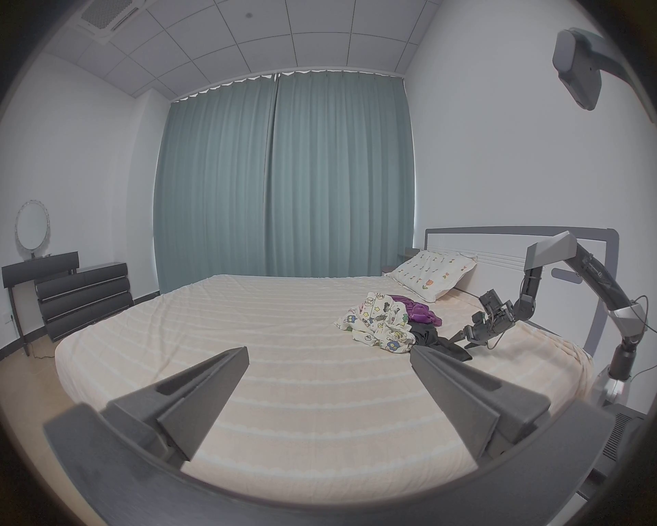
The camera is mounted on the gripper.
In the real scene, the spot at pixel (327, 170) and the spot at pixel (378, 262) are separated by 3.7 ft, point to point.
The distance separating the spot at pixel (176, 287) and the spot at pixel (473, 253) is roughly 10.5 ft.
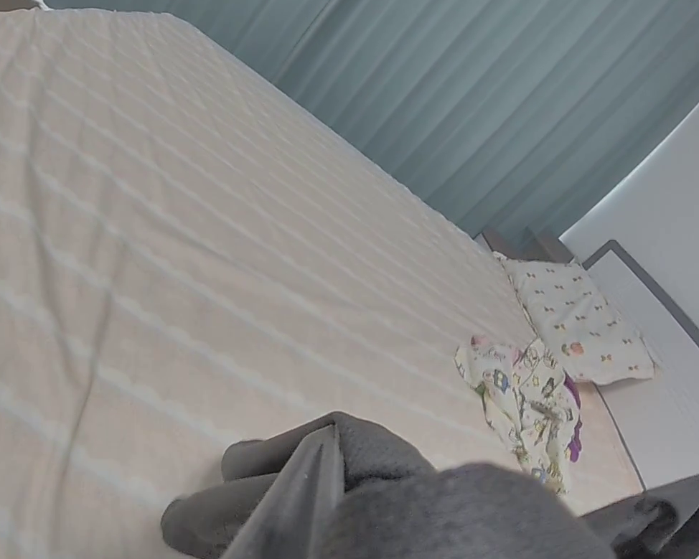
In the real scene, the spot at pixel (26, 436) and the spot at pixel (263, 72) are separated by 5.4 ft, point to point.
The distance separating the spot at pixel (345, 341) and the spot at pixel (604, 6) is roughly 6.0 ft.
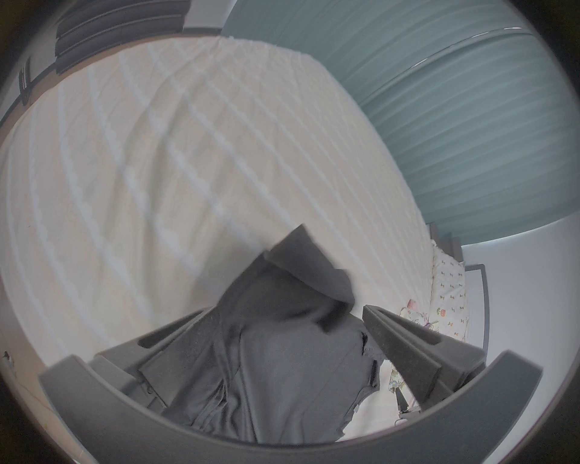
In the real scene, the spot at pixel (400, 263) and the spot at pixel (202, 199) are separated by 2.1 ft, point to point.
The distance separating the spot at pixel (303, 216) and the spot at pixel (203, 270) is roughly 0.6 ft.
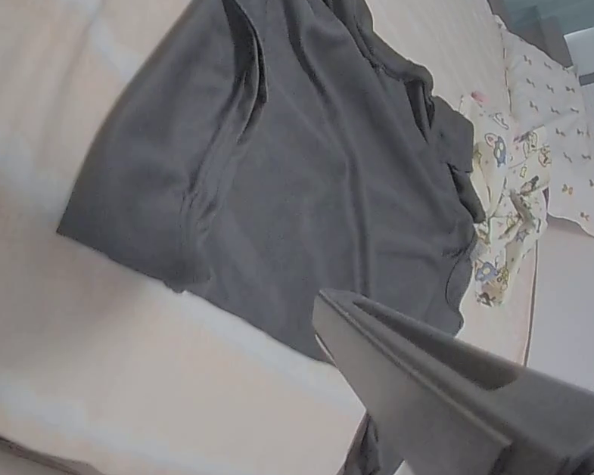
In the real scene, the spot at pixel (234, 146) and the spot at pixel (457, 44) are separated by 2.3 ft, point to point.
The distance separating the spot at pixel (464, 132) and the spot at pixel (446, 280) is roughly 0.6 ft.
